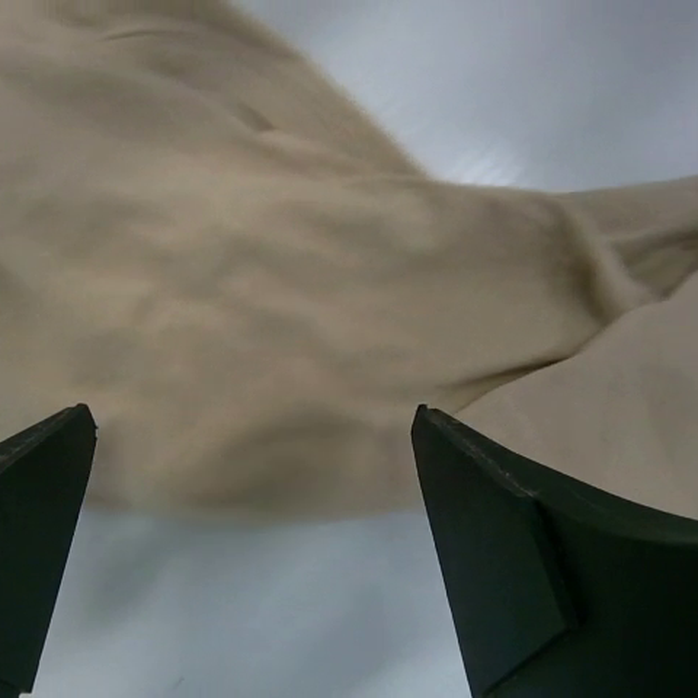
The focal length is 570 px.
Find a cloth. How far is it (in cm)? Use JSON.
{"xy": [118, 207], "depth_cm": 18.2}
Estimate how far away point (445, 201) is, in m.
0.184
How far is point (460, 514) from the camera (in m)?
0.113
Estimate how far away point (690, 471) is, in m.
0.173
